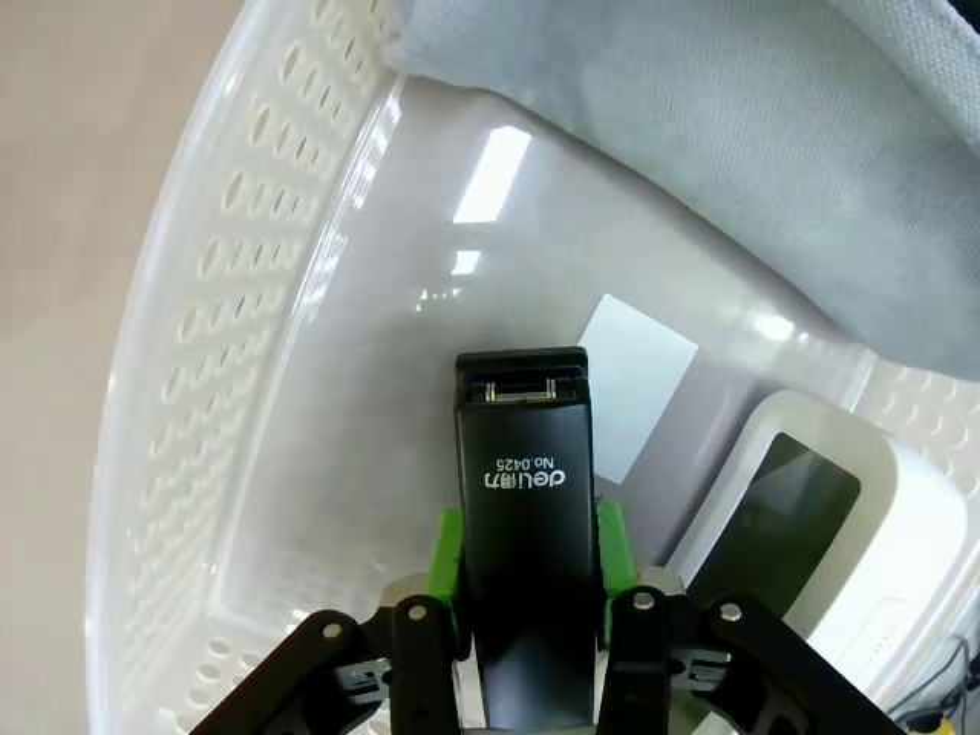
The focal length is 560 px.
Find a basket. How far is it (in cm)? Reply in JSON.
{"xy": [231, 385], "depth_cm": 13.4}
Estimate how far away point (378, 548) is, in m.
0.169
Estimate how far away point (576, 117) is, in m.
0.128
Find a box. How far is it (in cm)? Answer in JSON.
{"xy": [812, 522], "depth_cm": 12.6}
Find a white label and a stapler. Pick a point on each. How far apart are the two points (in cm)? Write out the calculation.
White label: pixel (636, 375), depth ≈ 16.4 cm
Stapler: pixel (521, 458), depth ≈ 10.5 cm
Difference in the image plane ≈ 4.1 cm
Depth difference = 16.4 - 10.5 = 5.9 cm
Straight-line distance = √(difference in the image plane² + depth difference²) = √(4.1² + 5.9²) = 7.2 cm
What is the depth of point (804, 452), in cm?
14.0
